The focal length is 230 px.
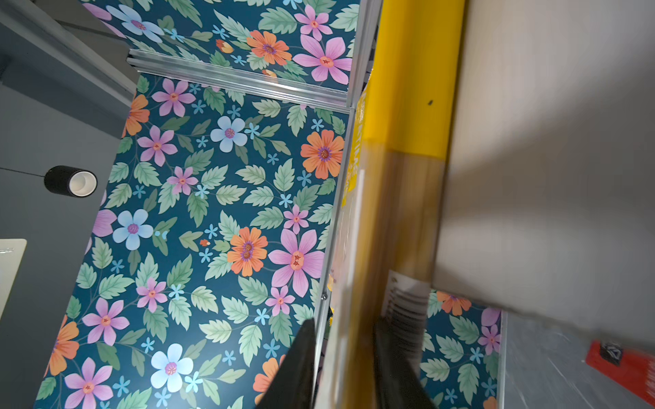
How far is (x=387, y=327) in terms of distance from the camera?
0.09 meters

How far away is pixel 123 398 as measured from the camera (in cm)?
47.5

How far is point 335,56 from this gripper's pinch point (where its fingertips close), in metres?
0.47

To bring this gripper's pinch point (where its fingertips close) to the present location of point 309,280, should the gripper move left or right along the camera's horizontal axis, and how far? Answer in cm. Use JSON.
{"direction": "left", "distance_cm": 7.6}

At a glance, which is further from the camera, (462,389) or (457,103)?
(462,389)

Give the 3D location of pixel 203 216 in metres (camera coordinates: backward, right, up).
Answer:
(-0.536, -0.327, -0.041)

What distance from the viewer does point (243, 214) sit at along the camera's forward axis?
1.778 feet

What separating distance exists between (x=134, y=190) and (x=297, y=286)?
43.8 cm

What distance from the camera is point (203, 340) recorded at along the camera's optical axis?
19.66 inches

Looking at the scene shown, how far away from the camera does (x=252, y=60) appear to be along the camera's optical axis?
49.9 cm

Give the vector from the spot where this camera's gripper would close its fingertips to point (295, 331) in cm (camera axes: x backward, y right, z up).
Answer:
(-41.9, -10.6, -23.1)

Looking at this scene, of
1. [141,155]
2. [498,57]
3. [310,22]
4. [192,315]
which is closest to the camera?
[498,57]

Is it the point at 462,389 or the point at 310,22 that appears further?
the point at 462,389

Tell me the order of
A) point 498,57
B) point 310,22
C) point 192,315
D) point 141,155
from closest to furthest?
point 498,57 → point 310,22 → point 192,315 → point 141,155

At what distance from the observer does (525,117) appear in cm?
6.0

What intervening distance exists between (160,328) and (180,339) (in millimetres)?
51

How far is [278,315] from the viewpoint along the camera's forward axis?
1.693ft

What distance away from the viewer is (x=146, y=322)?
0.50 m

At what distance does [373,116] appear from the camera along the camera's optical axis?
8.4 cm

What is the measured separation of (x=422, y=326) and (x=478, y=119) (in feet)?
0.23

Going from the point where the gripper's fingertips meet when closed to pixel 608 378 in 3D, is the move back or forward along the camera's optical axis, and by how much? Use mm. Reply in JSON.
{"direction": "forward", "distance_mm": 201}

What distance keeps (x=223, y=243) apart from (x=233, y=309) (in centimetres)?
13.9

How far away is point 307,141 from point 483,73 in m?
0.52

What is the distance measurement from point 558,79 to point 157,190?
68.7 cm

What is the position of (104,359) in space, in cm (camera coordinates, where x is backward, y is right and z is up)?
(-48.4, -50.5, -32.0)

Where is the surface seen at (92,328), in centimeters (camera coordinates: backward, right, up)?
(-49.2, -53.8, -26.3)

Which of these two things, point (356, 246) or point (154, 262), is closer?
point (356, 246)
